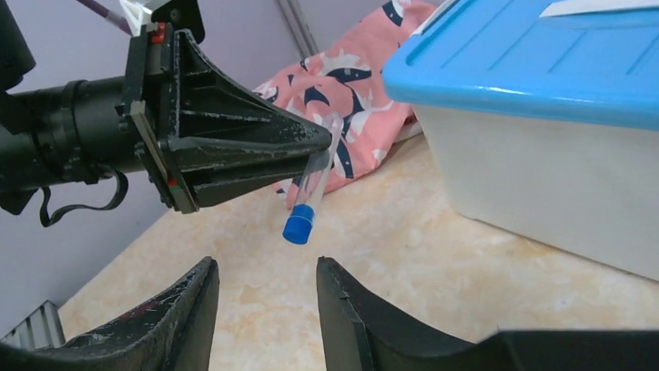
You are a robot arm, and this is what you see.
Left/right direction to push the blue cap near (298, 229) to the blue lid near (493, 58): right.
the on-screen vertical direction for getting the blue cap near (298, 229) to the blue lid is up
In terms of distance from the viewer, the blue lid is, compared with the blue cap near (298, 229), farther.
